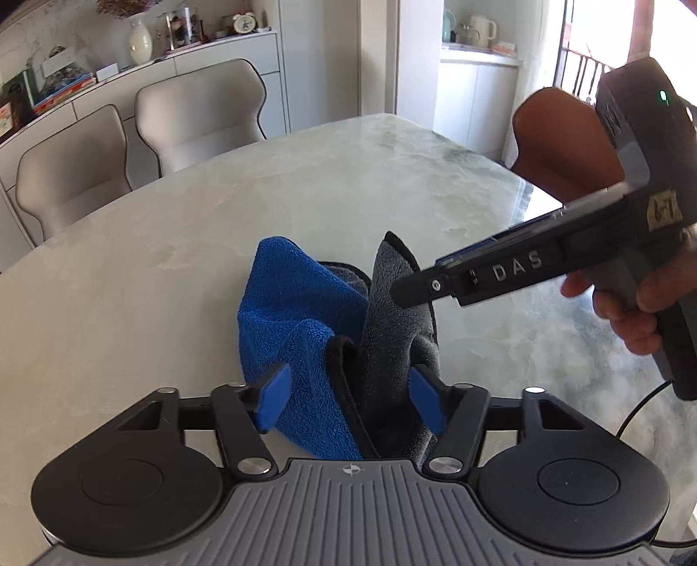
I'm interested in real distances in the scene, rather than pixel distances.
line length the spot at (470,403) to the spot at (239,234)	0.359 m
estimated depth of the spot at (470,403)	0.086 m
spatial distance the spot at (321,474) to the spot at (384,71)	1.490 m
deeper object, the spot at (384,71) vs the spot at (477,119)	the spot at (477,119)
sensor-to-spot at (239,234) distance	0.384 m
